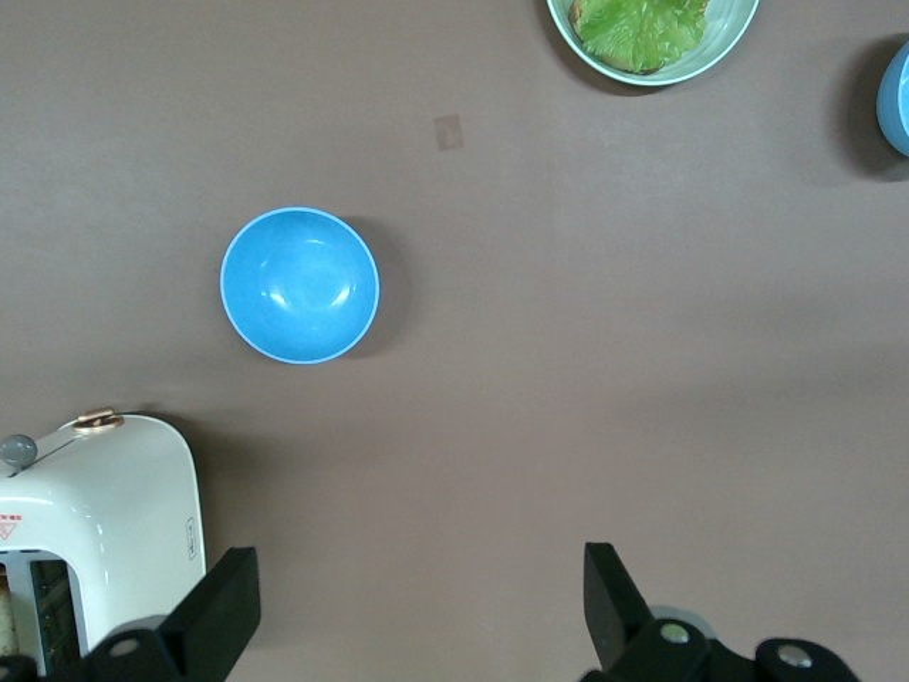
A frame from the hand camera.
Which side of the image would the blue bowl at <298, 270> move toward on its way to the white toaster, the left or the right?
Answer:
left
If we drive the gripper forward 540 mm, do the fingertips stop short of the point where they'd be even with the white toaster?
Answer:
nope
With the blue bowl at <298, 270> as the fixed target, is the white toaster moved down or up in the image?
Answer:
up
